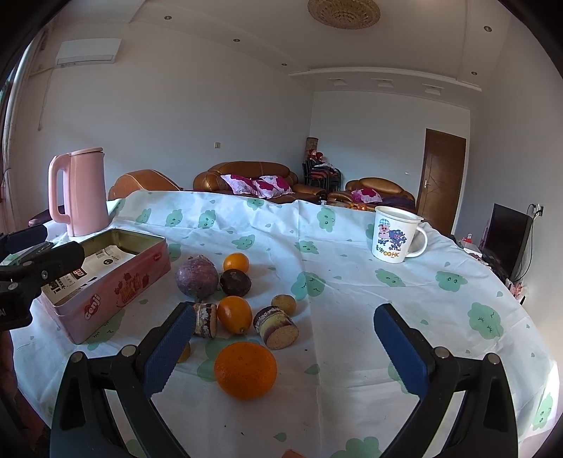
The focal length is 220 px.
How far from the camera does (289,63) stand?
9.629 feet

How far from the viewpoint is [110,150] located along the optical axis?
1628mm

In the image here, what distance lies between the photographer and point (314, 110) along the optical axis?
4.30m

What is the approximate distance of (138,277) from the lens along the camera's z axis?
22.6cm

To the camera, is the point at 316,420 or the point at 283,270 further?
the point at 283,270

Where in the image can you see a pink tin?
(109, 271)

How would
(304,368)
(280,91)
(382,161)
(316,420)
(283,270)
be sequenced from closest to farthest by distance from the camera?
(316,420) → (304,368) → (283,270) → (280,91) → (382,161)

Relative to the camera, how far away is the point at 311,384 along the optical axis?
14.8 centimetres

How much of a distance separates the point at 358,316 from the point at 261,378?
5.94 inches

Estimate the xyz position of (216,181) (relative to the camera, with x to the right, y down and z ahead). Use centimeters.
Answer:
(-86.1, -77.9, 257.0)

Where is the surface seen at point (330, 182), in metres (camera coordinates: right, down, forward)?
(0.923, -1.187, 4.093)

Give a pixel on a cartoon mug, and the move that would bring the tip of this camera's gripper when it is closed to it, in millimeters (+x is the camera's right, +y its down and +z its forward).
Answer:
[396, 234], offset (209, -52, 238)

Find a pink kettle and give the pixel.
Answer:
(79,192)

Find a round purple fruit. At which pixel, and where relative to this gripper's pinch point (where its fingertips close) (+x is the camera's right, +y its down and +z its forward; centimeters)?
[197,277], offset (-9.6, 0.2, 9.3)

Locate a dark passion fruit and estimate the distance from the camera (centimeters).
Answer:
[236, 282], 25.3 centimeters

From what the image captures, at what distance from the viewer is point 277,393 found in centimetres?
13.9

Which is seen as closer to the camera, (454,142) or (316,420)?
(316,420)

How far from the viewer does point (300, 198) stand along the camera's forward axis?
3210mm

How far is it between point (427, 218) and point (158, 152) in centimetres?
461.4

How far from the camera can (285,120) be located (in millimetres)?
3800

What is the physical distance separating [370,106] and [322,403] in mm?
4895

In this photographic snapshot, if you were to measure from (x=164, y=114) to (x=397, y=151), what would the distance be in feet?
13.21
